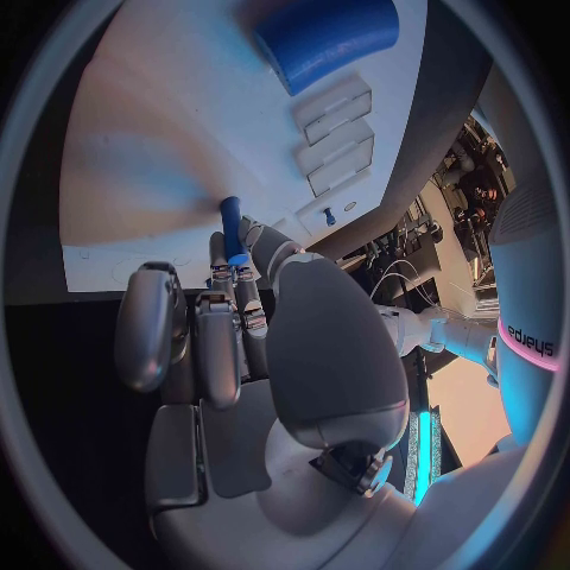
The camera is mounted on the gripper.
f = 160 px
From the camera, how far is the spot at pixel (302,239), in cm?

Around 29.2 cm.

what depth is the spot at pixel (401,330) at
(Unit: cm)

That's 30.7 cm.

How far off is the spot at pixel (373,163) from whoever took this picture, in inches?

It's 6.3 in away.

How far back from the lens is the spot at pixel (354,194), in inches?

Its depth is about 8.1 in.

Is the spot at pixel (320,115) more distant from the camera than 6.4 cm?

yes

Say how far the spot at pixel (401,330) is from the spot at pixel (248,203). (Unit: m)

Just about 0.385 m.

